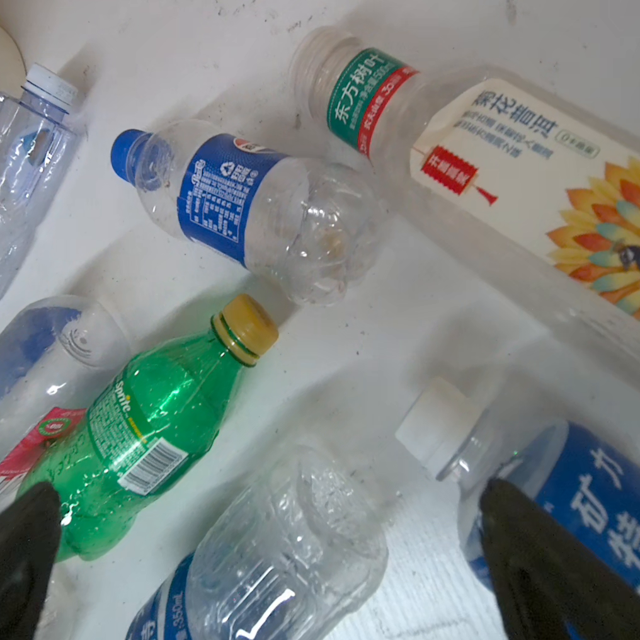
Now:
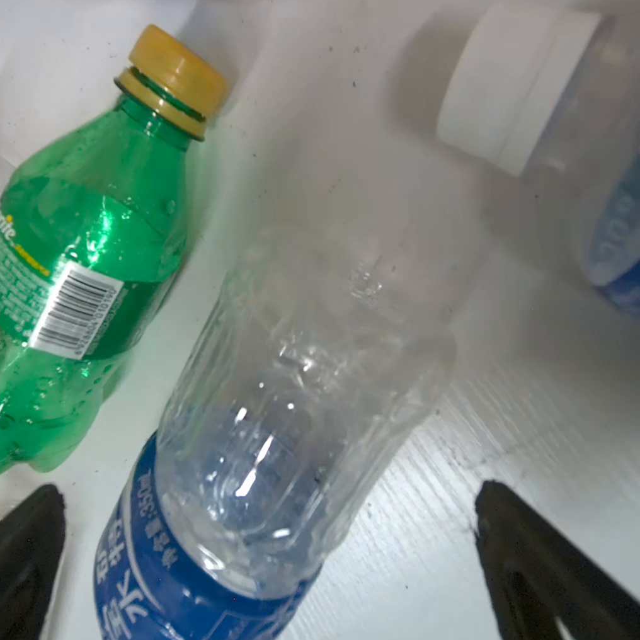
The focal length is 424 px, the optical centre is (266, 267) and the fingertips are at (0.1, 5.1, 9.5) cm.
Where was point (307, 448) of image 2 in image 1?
[288, 613]
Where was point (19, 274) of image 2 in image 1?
[126, 436]
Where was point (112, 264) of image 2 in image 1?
[185, 441]
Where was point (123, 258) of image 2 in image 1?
[192, 438]
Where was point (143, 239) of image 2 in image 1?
[205, 425]
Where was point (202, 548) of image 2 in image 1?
out of view
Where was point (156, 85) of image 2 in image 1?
[233, 334]
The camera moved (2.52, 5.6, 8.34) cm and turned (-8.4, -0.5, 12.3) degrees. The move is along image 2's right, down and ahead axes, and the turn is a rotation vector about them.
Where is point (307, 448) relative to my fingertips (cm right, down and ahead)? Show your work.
Match in image 1: (288, 613)
Lens distortion: small, but non-square pixels can throw off triangulation
Estimated depth ≈ 12.2 cm
Right of the camera ≈ 1.2 cm
Down from the camera ≈ 4.9 cm
Offset = (right, down, depth) - fingertips = (1.2, 4.9, 12.2) - (0.1, 5.1, 9.5) = (1.1, -0.2, 2.7) cm
If I closed now, would that point be between the fingertips? no
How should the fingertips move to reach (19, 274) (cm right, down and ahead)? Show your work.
Match in image 1: (126, 436)
Lens distortion: small
With the camera's turn undone = (126, 436) rotated by (8.4, 0.5, -12.3) degrees = (168, 391)
Shift in x = 168 - 19 = 149 px
Pixels from centre = 168 - 266 = -98 px
Depth = (focal length * move right - pixels from centre * move ahead) / shift = (424 * 2.52 - (-98) * 8.34) / 149 = (1068.48 - (-817.32)) / 149 = 1885.8 / 149 = 12.7 cm
Right of the camera = (x - centre x) * depth / focal length = (19 - 266) * 12.7 / 424 = -7.4 cm
Down from the camera = (y - centre y) * depth / focal length = (274 - 267) * 12.7 / 424 = 0.2 cm
Offset = (right, down, depth) - fingertips = (-7.4, 0.2, 12.7) - (0.1, 5.1, 9.5) = (-7.5, -4.9, 3.2) cm
If I closed now, would that point be between the fingertips? no
